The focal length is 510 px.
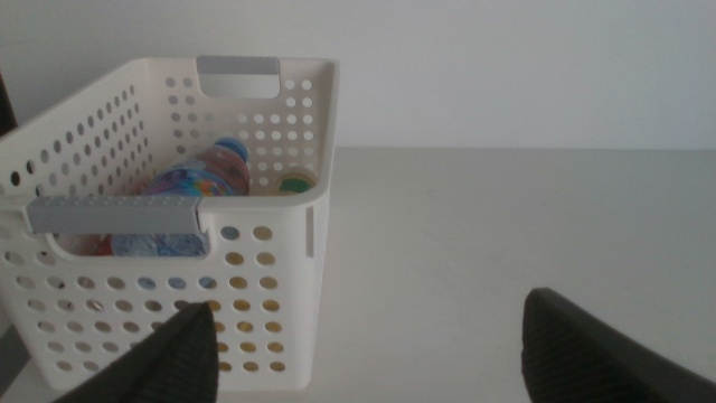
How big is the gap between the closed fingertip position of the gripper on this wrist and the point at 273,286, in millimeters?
145

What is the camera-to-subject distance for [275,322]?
0.274m

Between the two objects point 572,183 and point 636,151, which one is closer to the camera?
point 572,183

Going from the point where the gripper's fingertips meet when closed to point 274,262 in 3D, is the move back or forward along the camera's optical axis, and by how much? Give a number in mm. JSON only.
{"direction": "forward", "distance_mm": 126}

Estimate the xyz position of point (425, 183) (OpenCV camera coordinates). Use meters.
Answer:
(0.076, -0.021, 0.563)

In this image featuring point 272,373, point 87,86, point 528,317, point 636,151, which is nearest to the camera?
point 528,317

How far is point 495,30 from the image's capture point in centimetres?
56.4

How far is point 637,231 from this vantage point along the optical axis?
0.475 metres

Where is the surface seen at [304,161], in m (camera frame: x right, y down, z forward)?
(-0.052, -0.039, 0.496)

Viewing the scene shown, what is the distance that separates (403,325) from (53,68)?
1.669 feet

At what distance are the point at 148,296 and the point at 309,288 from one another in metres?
0.080

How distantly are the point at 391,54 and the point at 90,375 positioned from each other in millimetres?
436

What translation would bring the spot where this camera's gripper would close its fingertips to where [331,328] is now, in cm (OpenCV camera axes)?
(-2.2, 5.7, 23.3)

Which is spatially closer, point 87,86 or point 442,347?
point 442,347

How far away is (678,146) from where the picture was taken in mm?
634

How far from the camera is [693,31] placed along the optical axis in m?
0.563

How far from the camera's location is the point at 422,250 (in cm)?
44.3

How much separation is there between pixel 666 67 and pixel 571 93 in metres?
0.107

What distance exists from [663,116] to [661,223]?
7.43 inches

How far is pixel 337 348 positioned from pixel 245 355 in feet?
0.241

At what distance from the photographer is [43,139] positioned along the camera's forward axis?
0.309 m

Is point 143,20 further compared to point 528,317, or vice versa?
point 143,20

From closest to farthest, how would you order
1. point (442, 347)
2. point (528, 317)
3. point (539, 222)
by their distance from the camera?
point (528, 317), point (442, 347), point (539, 222)

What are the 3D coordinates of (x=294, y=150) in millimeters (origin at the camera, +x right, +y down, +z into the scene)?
(-61, -49, 490)

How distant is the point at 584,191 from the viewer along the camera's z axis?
0.546m

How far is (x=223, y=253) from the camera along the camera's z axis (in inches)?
9.45

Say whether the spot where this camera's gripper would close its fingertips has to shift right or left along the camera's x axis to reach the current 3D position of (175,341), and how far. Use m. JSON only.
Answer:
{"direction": "left", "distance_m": 0.038}
